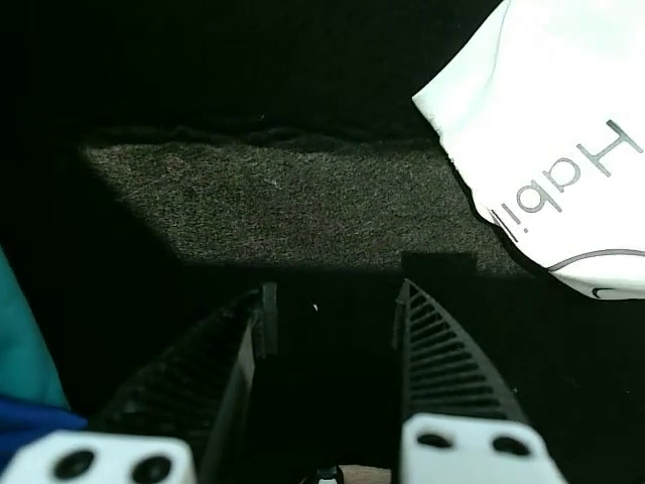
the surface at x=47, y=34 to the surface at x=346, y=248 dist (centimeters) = 14.9
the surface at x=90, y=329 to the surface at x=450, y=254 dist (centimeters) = 17.3
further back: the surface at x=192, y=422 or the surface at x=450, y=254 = surface at x=450, y=254
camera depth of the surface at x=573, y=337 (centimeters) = 22.0
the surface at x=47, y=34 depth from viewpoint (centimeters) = 18.1
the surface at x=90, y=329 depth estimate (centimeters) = 22.1
